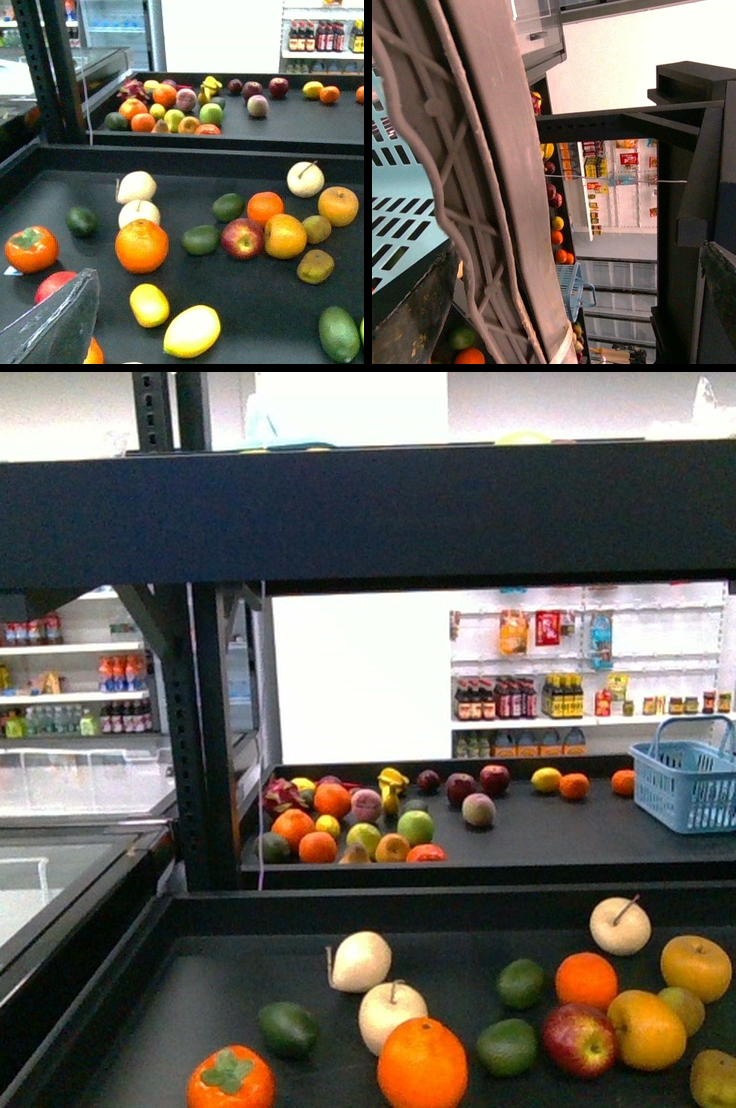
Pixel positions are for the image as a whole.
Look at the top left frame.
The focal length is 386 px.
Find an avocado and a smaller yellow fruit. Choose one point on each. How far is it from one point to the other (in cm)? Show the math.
Avocado: pixel (339, 333), depth ~ 56.5 cm
Smaller yellow fruit: pixel (150, 304), depth ~ 60.4 cm
Difference across the image ~ 28.9 cm
Depth difference = 60.4 - 56.5 = 3.9 cm
Straight-line distance = sqrt(difference across the image**2 + depth difference**2) = sqrt(28.9**2 + 3.9**2) = 29.2 cm
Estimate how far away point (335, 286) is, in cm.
70.8
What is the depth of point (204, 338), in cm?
55.8
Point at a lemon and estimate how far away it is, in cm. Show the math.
Position in the image: (191, 331)
Edges: (164, 352), (217, 314)
Span in the image = sqrt((217 - 164)**2 + (352 - 314)**2) = 65 px
Real span ~ 9.3 cm
Distance = focal length * real span / span in the image = 386 * 9.3 / 65 = 55.2 cm
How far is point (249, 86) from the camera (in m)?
1.819
